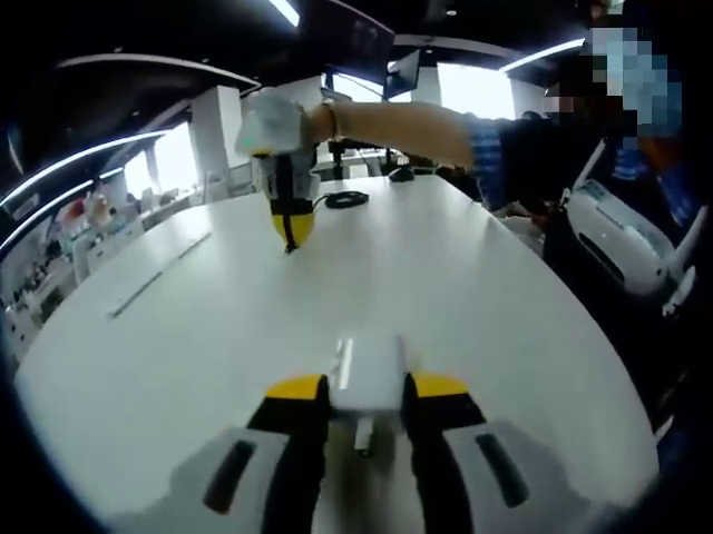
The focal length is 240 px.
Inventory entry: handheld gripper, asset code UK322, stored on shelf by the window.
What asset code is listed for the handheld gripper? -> UK322
Compared with the point at (363, 453), is the white table at (468, 300) farther from the camera? -> yes
Taking depth into account, what's the distance between the point at (242, 168) and the point at (363, 453)? -> Somewhere around 388.6 centimetres.
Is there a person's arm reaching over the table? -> Yes, there is
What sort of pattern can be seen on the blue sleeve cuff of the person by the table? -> Stripes or checks
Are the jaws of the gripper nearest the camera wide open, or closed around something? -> Closed around something
Which of these is closer to the viewer: the point at (234, 107) or the point at (387, 207)? -> The point at (387, 207) is in front.
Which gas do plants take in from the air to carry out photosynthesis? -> Carbon dioxide
What's the length of the vector from the white table at (468, 300) to the spot at (371, 373)? -> Around 11.5 centimetres.
